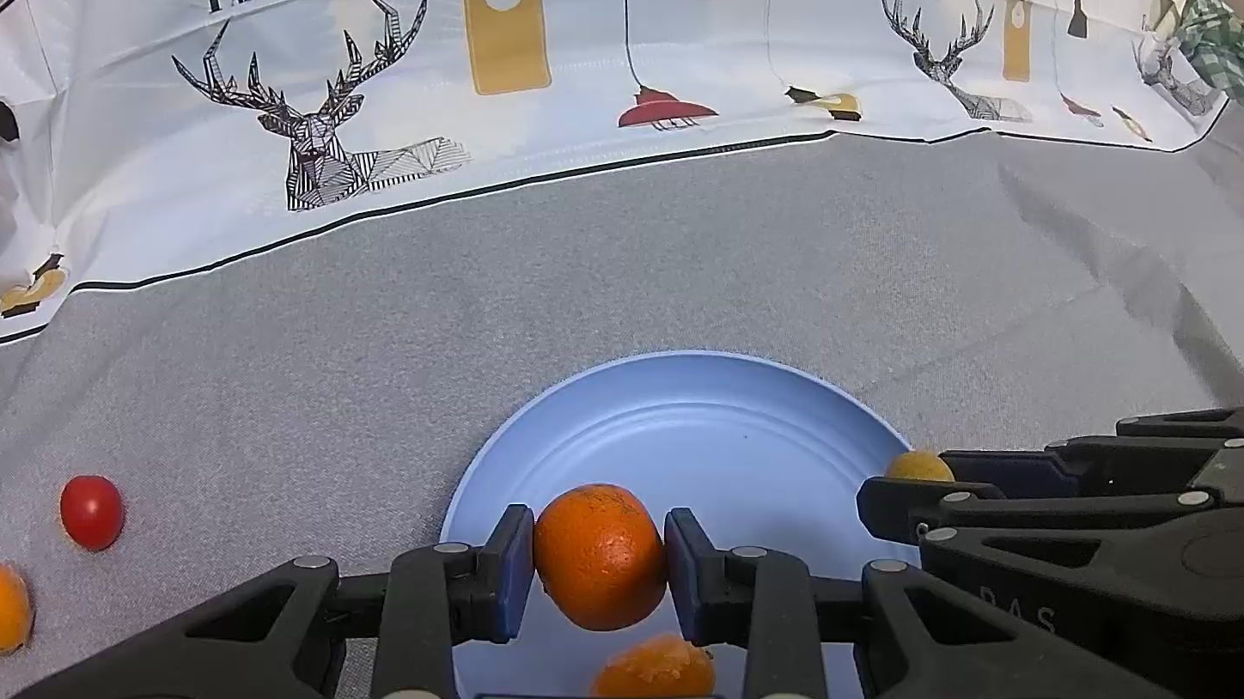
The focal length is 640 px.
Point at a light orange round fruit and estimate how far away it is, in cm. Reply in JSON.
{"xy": [599, 550], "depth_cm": 13.8}
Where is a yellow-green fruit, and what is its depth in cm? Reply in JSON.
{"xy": [928, 461], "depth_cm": 18.4}
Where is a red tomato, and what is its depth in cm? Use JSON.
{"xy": [93, 507], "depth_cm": 20.0}
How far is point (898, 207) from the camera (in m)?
0.404
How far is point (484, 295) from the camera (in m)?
0.323
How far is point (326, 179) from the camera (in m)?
0.387
